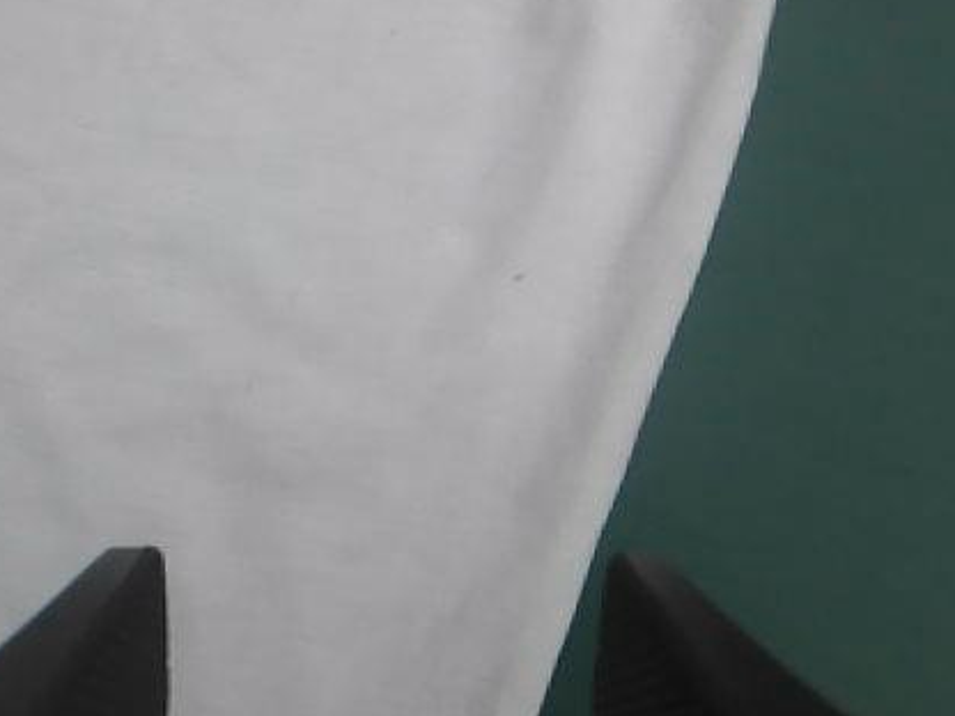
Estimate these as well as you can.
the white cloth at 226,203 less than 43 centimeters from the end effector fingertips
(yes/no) Yes.
